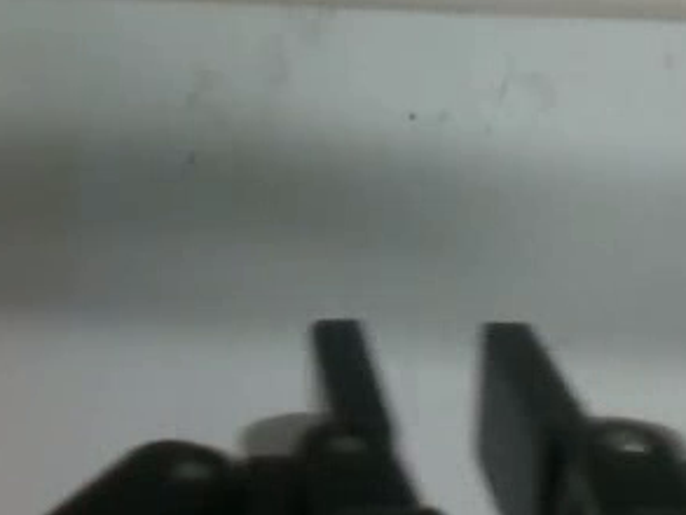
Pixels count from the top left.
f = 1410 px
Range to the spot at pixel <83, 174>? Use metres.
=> ~0.303 m.
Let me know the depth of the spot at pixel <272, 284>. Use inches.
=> ~12.0 in.
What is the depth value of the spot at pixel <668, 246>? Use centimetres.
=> ~31.0 cm.
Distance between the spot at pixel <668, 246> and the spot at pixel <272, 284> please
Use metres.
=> ~0.084 m.
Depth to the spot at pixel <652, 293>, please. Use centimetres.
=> ~31.0 cm.
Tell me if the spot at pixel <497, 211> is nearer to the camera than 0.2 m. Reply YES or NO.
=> NO.
